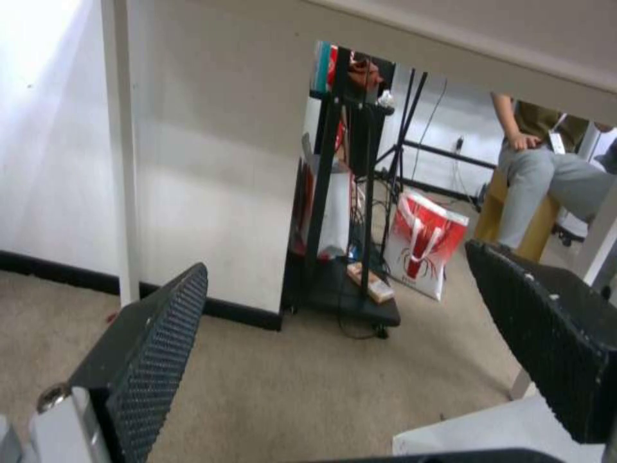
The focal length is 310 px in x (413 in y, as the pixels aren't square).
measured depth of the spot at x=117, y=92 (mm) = 684
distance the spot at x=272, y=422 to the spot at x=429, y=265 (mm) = 875
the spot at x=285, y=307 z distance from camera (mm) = 1084
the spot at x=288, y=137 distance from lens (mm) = 821
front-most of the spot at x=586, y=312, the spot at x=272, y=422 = spot at x=586, y=312
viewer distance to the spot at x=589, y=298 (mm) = 79
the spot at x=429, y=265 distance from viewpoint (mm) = 1340
